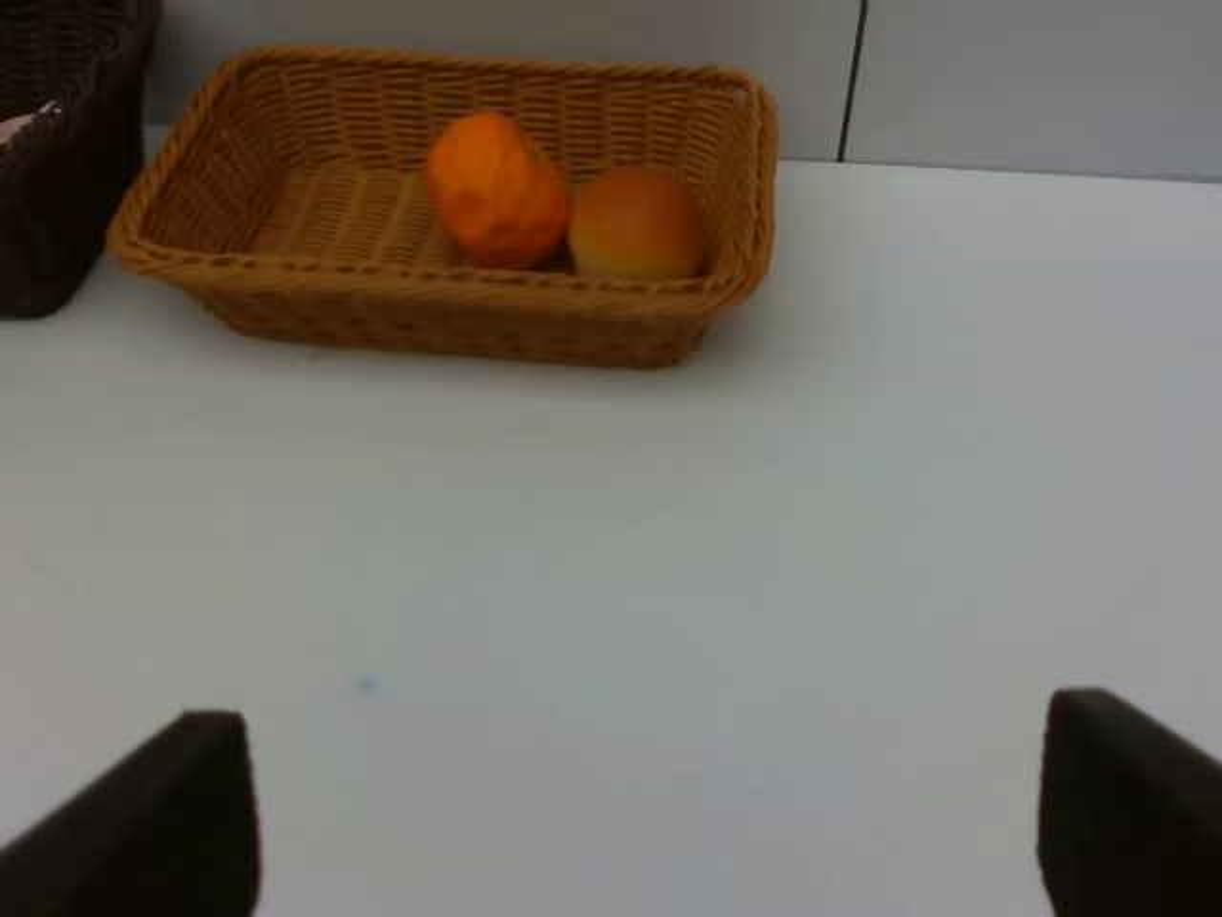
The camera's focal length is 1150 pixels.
longest extent of the tan basket:
27.5 cm.
the peach camera depth:
49.1 cm.
the tan basket z-depth:
47.9 cm.
